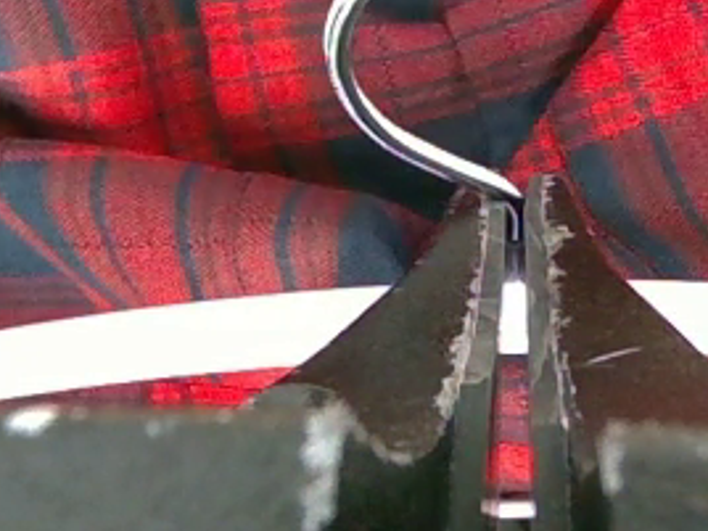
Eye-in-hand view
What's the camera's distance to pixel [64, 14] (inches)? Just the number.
9.1
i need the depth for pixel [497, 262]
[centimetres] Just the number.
11.9
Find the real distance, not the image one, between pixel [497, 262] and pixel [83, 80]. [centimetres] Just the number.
14.5
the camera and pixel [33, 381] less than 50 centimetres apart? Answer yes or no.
yes
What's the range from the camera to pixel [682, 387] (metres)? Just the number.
0.082
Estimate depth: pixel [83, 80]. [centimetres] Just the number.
23.6
